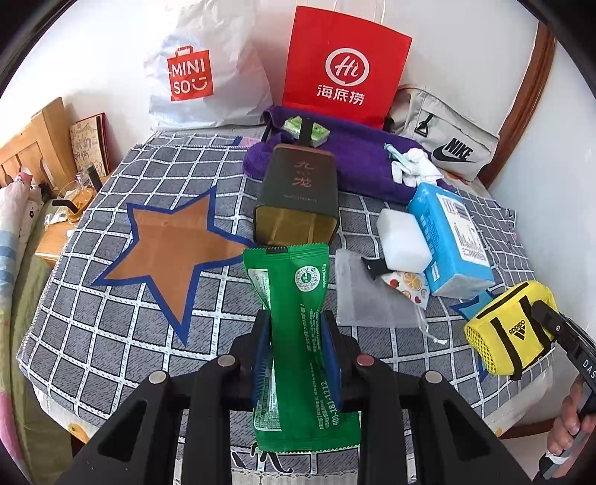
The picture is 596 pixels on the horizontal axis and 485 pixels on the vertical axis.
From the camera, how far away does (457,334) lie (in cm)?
21.7

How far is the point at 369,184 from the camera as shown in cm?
30.2

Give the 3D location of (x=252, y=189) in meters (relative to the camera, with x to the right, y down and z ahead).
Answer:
(-0.055, -0.092, 0.292)

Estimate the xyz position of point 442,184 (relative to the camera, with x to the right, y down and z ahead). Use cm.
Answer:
(27.2, -13.7, 34.1)

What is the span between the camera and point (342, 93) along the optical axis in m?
0.36

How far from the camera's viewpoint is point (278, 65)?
1.234 feet

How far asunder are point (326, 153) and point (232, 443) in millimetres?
322

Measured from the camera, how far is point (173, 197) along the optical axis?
265 millimetres

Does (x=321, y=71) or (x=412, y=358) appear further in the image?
(x=321, y=71)

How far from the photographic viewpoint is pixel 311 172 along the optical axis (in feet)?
0.77

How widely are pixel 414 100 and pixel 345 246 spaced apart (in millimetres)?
410

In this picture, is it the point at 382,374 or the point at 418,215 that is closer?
the point at 382,374

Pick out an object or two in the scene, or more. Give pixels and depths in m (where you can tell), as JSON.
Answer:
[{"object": "white sponge block", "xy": [402, 239], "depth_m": 0.238}, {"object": "mesh bag", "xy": [361, 295]}, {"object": "blue tissue pack", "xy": [450, 239], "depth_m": 0.224}, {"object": "purple towel", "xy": [357, 160], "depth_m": 0.374}, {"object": "green foil packet", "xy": [298, 299], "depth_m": 0.124}]

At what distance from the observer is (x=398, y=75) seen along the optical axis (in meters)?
0.31

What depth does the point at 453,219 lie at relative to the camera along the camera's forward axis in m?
0.25

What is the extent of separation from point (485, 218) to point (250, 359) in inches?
22.64

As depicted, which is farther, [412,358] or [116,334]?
[412,358]

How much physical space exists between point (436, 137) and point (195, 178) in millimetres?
509
